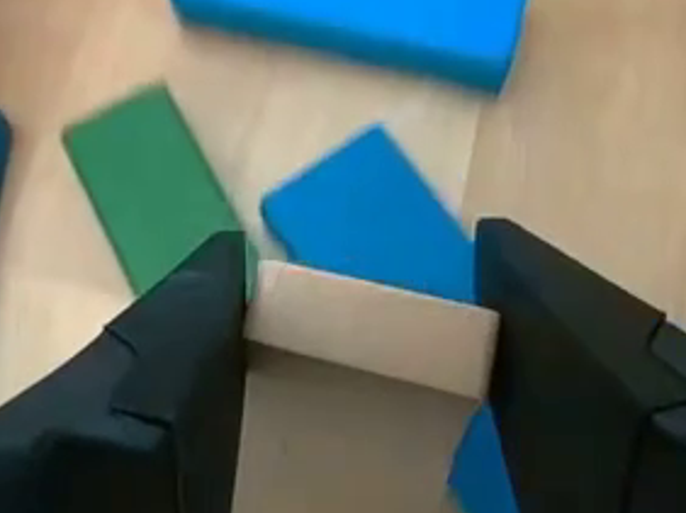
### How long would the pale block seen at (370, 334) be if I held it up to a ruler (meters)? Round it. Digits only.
0.03

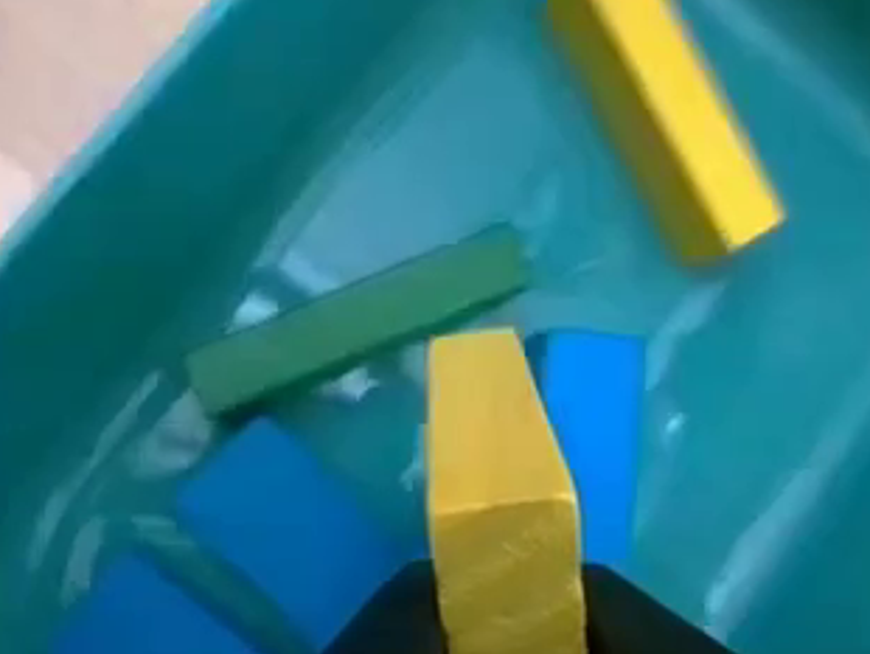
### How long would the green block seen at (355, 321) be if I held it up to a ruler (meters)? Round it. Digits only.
0.08

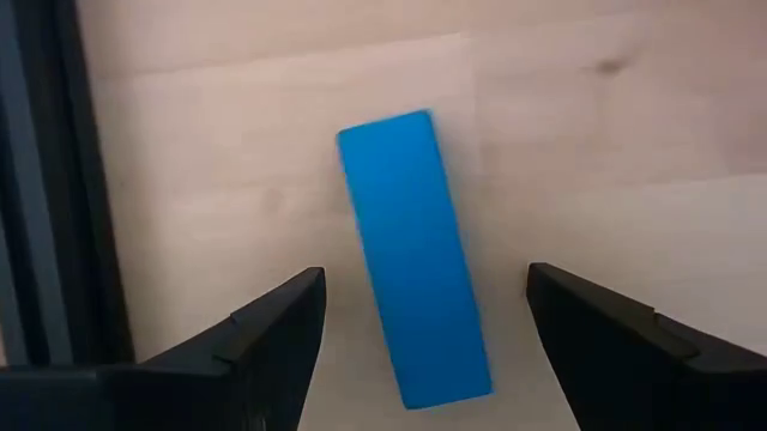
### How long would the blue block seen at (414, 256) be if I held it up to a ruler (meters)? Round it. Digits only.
0.07

